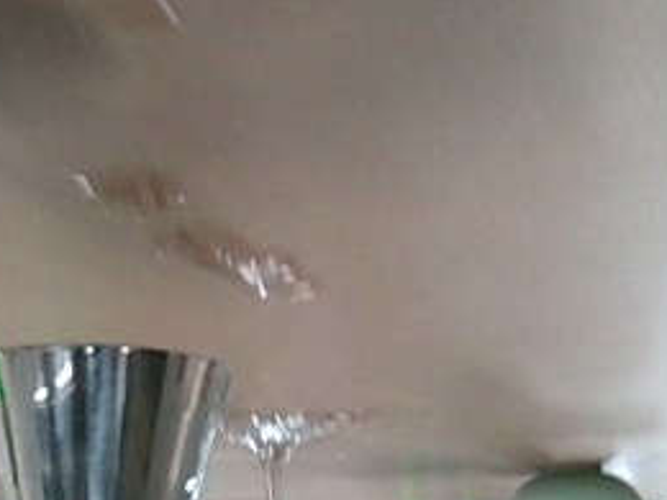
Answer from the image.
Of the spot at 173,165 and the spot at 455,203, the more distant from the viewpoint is the spot at 455,203.
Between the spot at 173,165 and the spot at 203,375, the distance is 5.9 cm.
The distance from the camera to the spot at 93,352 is 13.6 cm.
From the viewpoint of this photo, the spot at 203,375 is 14.6 cm away.
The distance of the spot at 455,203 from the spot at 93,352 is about 11.3 cm.
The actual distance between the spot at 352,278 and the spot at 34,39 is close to 15.0 cm.
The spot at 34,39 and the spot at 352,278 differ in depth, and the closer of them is the spot at 34,39.
